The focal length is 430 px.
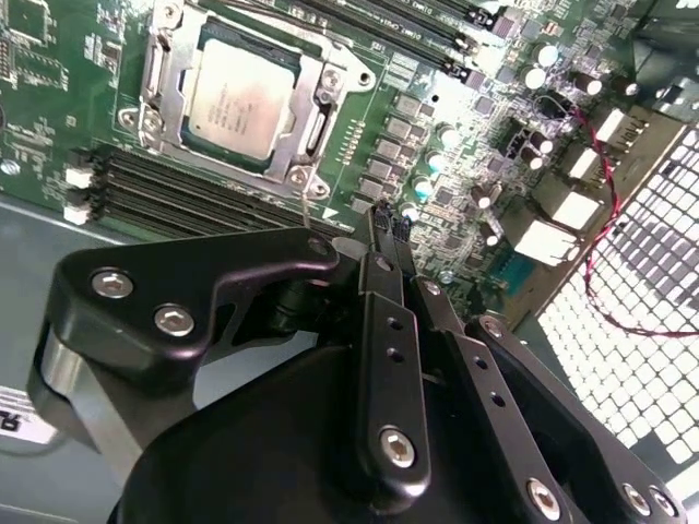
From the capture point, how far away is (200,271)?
86 millimetres

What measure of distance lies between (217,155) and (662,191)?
0.612ft

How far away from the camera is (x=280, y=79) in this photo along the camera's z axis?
18.1 centimetres

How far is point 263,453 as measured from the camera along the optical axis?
0.063m

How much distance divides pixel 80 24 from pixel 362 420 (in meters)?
0.201

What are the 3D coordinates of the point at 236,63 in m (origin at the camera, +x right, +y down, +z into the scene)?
(-0.046, -0.081, 0.178)

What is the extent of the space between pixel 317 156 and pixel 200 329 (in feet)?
0.465

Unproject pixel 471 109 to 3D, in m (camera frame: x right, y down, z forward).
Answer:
(0.055, -0.067, 0.193)

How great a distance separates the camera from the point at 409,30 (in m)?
0.175

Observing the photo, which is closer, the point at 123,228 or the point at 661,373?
the point at 661,373

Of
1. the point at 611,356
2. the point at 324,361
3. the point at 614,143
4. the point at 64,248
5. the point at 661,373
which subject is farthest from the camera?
the point at 64,248

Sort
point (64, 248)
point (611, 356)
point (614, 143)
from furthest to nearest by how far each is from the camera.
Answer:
point (64, 248), point (614, 143), point (611, 356)

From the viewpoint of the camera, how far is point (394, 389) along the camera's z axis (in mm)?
76

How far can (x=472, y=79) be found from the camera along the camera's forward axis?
0.169 m

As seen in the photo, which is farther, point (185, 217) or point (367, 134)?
point (185, 217)

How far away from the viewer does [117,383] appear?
0.069m

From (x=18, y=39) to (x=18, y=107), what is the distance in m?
0.030

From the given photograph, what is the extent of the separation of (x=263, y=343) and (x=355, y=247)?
0.045 metres

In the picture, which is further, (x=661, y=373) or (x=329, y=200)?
(x=329, y=200)

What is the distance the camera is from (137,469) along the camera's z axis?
2.21 inches

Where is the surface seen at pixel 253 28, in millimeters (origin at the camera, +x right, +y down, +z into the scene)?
(-38, -94, 175)

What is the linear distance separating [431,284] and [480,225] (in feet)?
0.336

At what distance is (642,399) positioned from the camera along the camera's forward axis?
14.2 centimetres
